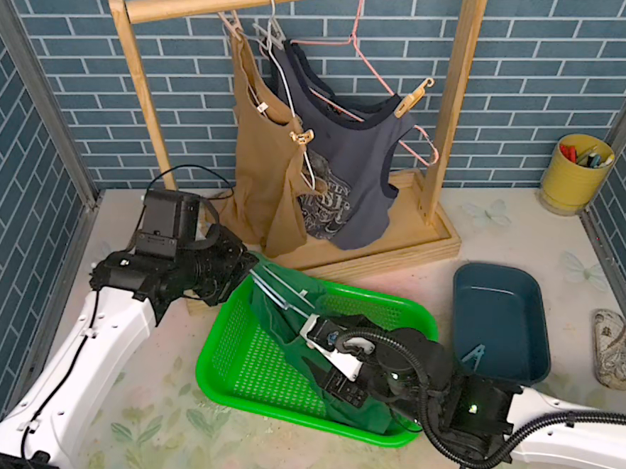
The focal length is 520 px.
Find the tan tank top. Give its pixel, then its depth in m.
(265, 196), 0.990 m
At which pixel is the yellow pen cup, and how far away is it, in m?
(578, 168), 1.100 m
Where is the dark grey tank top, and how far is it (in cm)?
(348, 197), 100.2 cm
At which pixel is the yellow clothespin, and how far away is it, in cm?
(411, 101), 76.4 cm
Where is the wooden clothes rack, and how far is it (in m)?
(434, 235), 1.156 m
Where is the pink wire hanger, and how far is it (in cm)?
(323, 96), 91.6 cm
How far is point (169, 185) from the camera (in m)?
0.869
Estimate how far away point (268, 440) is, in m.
0.867
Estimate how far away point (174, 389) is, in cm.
92.6
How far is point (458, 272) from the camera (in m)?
1.012
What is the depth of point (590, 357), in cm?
96.9
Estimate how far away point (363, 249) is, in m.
1.087
